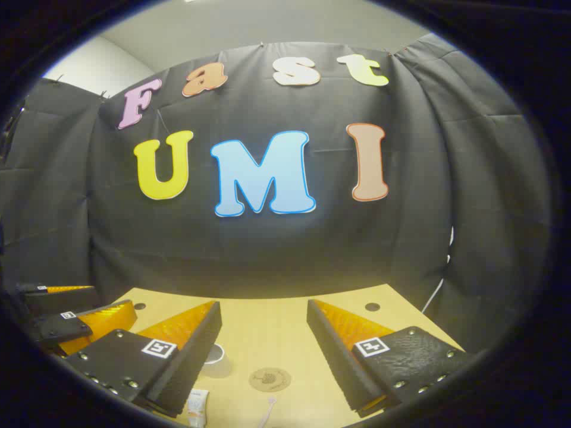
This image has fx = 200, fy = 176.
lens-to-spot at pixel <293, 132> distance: 54 centimetres.
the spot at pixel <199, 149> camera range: 57 centimetres.
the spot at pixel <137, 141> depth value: 60 centimetres.
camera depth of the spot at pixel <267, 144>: 56 centimetres.
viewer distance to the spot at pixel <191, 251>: 62 centimetres.
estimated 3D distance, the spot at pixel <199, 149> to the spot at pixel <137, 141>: 35 centimetres.
